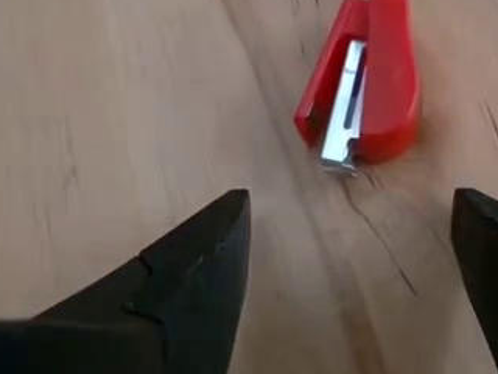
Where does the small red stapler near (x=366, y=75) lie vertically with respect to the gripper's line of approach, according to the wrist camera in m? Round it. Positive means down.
-0.03
